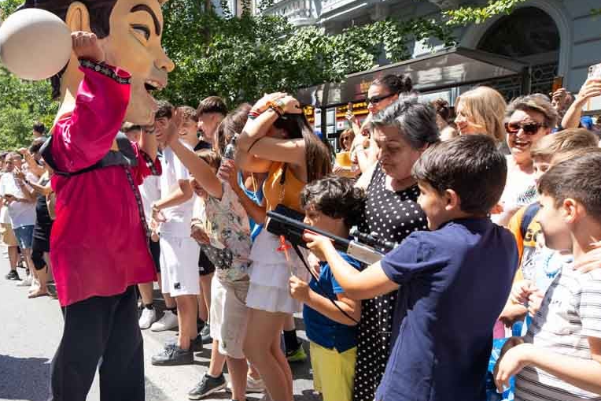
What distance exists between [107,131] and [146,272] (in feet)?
2.71

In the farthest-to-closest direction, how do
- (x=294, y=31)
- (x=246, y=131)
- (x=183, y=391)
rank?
(x=294, y=31) → (x=183, y=391) → (x=246, y=131)

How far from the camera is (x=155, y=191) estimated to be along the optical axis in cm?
483

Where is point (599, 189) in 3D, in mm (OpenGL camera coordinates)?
(848, 30, -1599)

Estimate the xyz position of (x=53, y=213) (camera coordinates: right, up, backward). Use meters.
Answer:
(-1.49, -0.08, -2.96)

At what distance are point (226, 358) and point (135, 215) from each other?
1.11 m

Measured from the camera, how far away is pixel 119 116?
2.10 meters

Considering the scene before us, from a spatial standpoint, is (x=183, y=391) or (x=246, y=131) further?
(x=183, y=391)

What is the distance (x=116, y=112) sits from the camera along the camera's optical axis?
6.80ft

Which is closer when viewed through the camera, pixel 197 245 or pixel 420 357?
pixel 420 357

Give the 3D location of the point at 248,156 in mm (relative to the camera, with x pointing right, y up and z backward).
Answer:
(-265, 218, -2562)

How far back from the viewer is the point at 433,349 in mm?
1624

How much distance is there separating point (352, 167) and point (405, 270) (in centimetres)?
291

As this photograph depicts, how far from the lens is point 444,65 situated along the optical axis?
313 inches

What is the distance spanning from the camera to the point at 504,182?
1.70 meters

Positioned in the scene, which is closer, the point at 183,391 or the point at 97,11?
the point at 97,11

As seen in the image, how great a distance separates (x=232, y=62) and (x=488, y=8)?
466 centimetres

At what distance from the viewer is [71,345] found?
240 centimetres

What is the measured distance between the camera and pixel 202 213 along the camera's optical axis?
3.26 metres

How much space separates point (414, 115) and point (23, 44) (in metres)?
1.54

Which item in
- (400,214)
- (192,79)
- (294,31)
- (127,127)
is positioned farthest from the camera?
(294,31)

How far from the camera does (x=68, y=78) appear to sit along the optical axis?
2451 millimetres

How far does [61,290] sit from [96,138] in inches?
31.5
